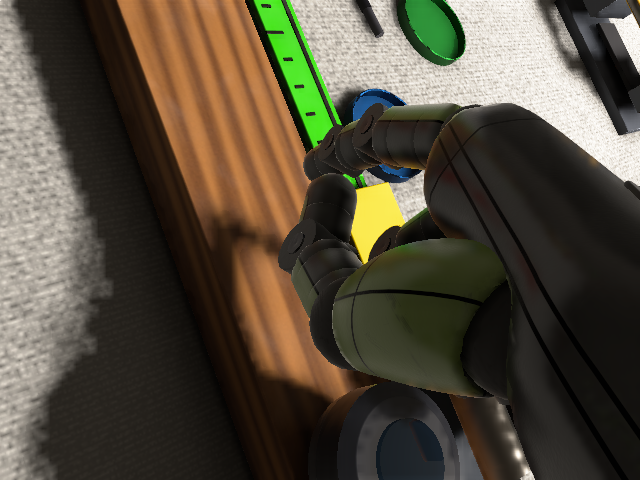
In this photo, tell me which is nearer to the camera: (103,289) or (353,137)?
(353,137)

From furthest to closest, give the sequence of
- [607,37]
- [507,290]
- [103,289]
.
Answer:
1. [607,37]
2. [103,289]
3. [507,290]

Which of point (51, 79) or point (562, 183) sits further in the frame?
point (51, 79)

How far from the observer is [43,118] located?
439 mm

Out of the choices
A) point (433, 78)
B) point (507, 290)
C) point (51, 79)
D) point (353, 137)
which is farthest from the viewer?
point (433, 78)

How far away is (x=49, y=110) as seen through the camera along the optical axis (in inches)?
17.48

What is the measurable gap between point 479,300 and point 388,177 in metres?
0.530

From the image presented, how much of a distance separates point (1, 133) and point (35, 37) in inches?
3.58

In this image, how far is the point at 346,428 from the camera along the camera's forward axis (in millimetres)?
349

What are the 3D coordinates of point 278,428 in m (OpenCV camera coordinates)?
(-0.028, 0.128, 0.397)

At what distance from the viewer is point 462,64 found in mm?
787

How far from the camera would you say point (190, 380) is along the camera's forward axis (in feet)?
1.431

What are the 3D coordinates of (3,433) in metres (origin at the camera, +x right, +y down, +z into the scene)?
(-0.195, 0.119, 0.360)

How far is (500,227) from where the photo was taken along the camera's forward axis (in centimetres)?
10.2

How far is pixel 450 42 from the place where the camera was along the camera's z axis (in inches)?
30.80

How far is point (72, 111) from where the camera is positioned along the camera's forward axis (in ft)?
1.490

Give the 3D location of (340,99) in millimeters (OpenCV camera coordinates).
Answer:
(22, -151, 629)

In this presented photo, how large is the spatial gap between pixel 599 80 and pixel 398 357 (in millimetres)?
1030

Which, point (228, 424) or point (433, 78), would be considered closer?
point (228, 424)

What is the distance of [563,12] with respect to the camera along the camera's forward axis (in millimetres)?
1006

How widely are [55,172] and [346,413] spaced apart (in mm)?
273

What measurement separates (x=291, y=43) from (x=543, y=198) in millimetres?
546

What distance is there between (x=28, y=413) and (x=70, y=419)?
26 millimetres
